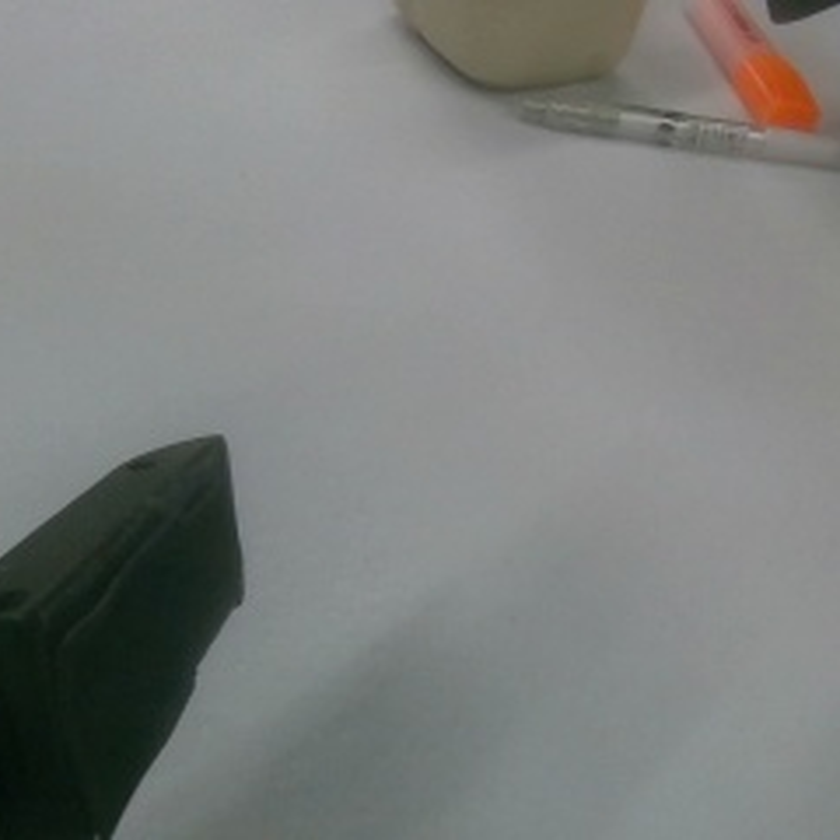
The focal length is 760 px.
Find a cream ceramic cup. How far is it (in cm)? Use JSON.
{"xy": [512, 43], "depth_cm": 26.6}
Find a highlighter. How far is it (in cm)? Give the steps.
Pixel: (771, 89)
Endpoints: (728, 83), (774, 52)
Apparent size = sqrt((774 - 728)^2 + (83 - 52)^2) = 55 px
Real size: about 2.4 cm
Depth = focal length * real size / apparent size = 760 * 2.4 / 55 = 33.2 cm
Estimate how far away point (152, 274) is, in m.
0.192
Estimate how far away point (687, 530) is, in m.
0.172
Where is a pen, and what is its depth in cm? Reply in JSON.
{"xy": [638, 124], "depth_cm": 27.7}
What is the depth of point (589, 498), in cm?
17.3
